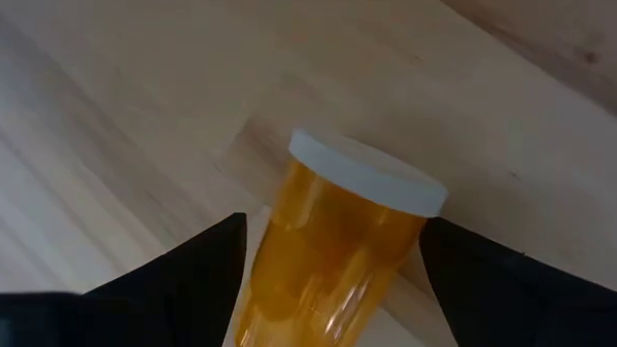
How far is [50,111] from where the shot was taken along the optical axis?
15.5 centimetres

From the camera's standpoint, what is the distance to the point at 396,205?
8.3 cm

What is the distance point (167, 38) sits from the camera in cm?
13.5

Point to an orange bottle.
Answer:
[334, 254]

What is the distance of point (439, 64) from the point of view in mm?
108

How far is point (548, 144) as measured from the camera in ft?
0.33

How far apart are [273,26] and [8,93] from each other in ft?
0.46

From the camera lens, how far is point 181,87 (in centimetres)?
13.5

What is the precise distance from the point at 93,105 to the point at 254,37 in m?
0.08

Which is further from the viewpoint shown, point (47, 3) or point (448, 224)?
point (47, 3)

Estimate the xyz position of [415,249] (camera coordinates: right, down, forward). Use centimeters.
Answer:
(3.7, 2.6, 11.4)

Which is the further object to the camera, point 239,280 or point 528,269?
point 239,280

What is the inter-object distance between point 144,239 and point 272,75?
91 millimetres

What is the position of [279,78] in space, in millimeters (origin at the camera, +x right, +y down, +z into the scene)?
(-11, -35, 123)

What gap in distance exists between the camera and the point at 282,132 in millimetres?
124

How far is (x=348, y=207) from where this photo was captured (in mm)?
80

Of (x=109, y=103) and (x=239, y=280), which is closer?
(x=239, y=280)
